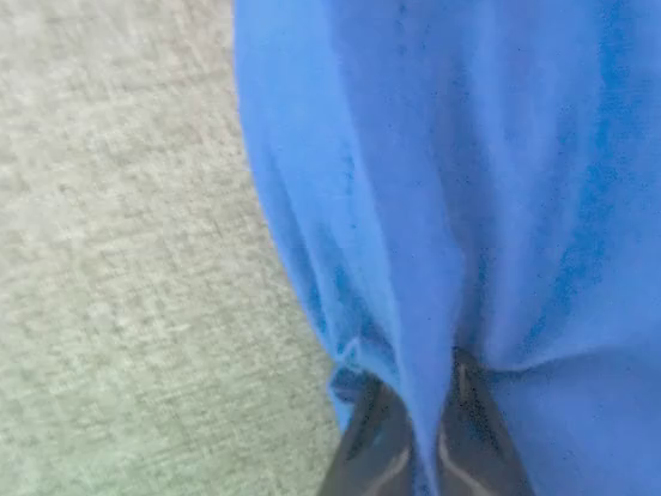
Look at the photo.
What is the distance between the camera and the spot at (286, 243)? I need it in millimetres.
84 mm.
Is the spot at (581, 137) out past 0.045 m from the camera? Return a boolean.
True
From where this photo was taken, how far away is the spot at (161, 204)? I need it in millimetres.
86 mm.
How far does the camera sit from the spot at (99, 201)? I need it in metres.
0.086 m.
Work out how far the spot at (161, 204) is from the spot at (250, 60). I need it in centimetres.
2.3 cm.
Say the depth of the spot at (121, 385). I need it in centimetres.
8.7 cm.
